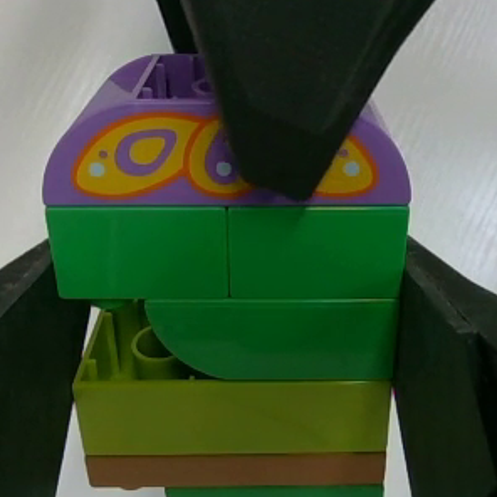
> The green lego near (245, 340) is the target. Which way does the small green brick near (115, 254) have to move in the image to reach it, right or left?
A) right
B) left
A)
> Image-space vertical direction needed to move the small green brick near (115, 254) onto the green lego near (245, 340): up or down?
A) up
B) down
B)
